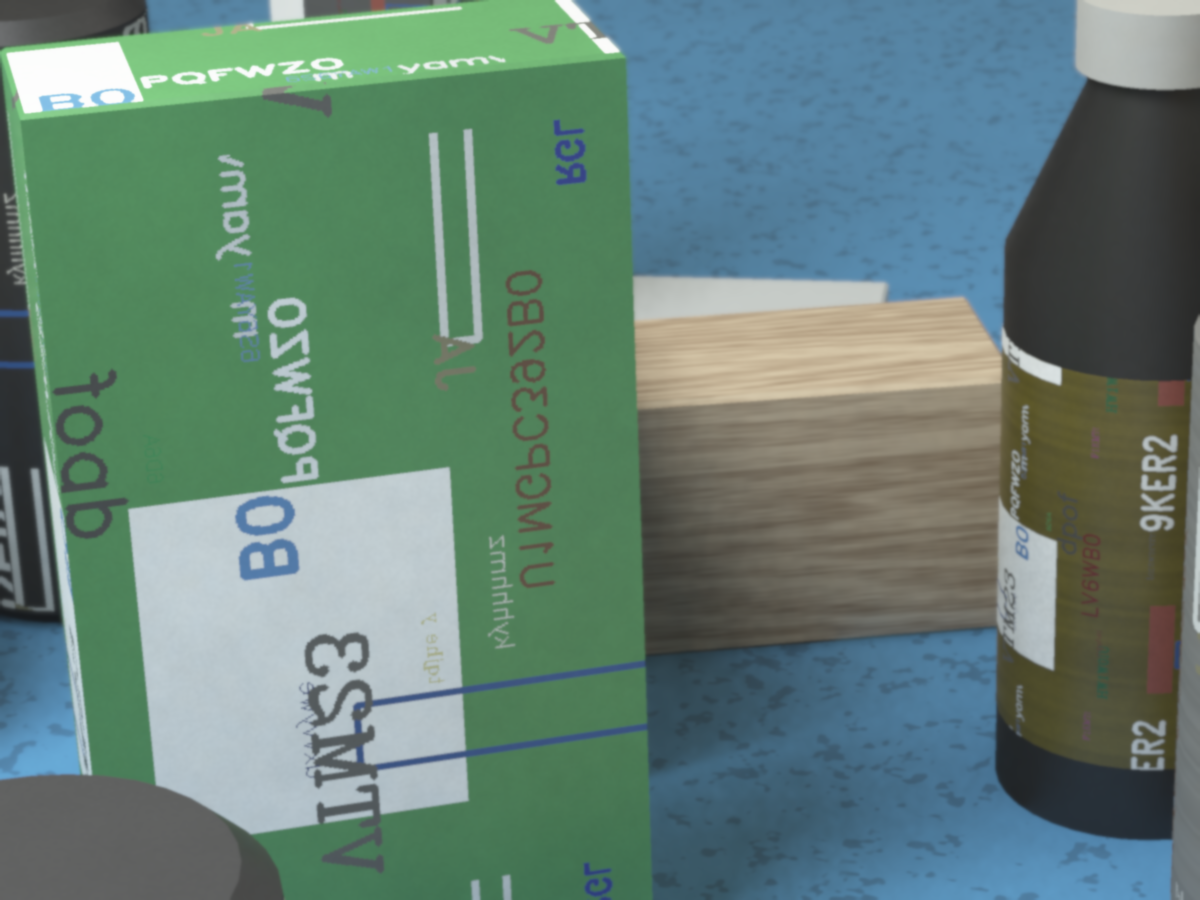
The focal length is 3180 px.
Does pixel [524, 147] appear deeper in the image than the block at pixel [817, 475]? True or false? false
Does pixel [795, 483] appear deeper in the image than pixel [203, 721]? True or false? true
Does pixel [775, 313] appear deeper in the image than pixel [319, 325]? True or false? true
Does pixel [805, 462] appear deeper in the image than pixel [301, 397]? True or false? true
